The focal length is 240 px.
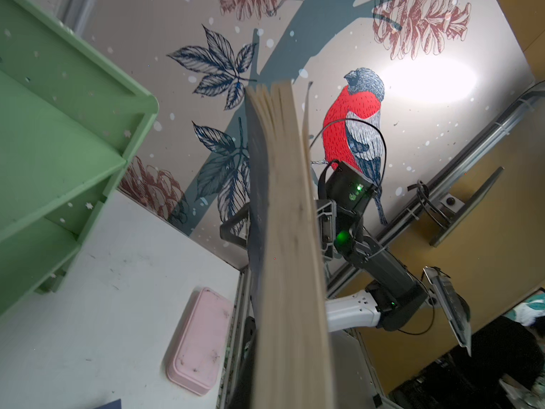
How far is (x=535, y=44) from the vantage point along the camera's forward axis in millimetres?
730

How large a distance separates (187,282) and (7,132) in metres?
0.46

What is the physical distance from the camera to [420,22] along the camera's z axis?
55.4 cm

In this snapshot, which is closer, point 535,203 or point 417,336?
point 535,203

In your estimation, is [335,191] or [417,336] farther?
[417,336]

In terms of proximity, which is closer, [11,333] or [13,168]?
[13,168]

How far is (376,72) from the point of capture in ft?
1.96

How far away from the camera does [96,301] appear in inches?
17.36

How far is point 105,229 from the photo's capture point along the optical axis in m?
0.56

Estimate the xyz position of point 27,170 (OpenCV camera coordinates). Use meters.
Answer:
(-0.209, -0.027, 0.208)

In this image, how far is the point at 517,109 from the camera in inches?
24.63

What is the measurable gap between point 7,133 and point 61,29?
0.383 feet

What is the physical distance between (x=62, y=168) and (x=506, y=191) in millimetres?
1158

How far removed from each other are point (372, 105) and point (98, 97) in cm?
59.9

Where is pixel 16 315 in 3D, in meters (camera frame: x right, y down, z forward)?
(-0.372, 0.150, 0.358)

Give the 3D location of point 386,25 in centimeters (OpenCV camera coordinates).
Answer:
(27.0, -39.5, 55.7)

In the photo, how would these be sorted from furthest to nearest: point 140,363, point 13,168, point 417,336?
point 417,336 → point 140,363 → point 13,168

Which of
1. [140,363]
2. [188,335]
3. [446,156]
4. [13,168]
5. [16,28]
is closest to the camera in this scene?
[13,168]

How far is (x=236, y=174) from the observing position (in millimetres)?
714

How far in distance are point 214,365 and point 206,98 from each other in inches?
22.69

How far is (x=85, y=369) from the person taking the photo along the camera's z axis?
364 mm

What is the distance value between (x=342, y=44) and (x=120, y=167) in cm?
55.3

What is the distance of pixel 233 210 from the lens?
0.76 meters
